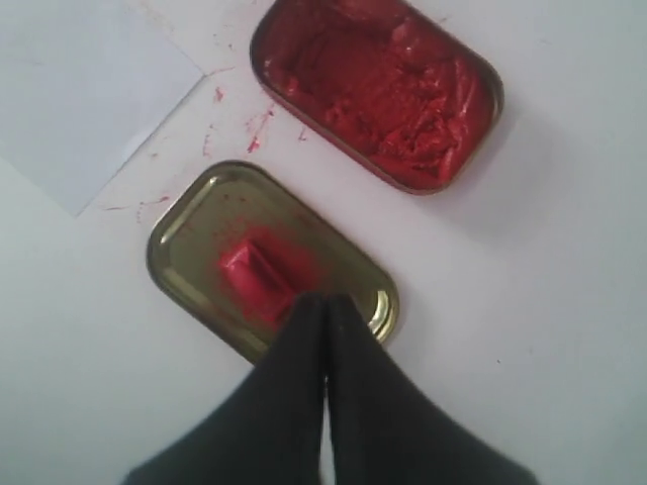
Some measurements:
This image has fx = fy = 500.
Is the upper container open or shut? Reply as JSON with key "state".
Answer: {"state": "open"}
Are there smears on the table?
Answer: Yes, red ones.
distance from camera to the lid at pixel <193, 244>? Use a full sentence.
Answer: The estimated depth of the lid at pixel <193, 244> from the camera is 27.5 centimetres.
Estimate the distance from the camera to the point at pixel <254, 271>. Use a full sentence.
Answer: The point at pixel <254, 271> has a depth from the camera of 25.3 centimetres.
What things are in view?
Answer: Two metal trays or tins, red material, white paper, dark gripper, white table
